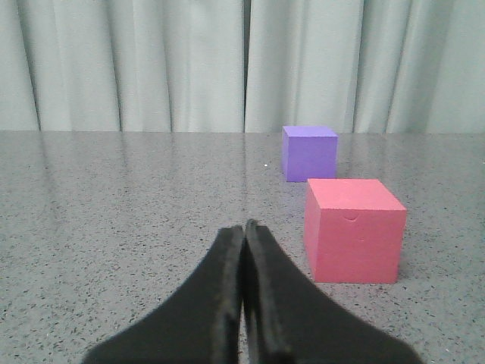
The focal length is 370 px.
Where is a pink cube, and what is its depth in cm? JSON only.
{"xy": [354, 218], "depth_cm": 25.7}
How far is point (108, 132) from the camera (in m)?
0.718
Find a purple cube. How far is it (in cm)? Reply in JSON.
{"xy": [308, 151], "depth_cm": 45.7}
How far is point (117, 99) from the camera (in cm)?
70.9
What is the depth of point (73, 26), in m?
0.649
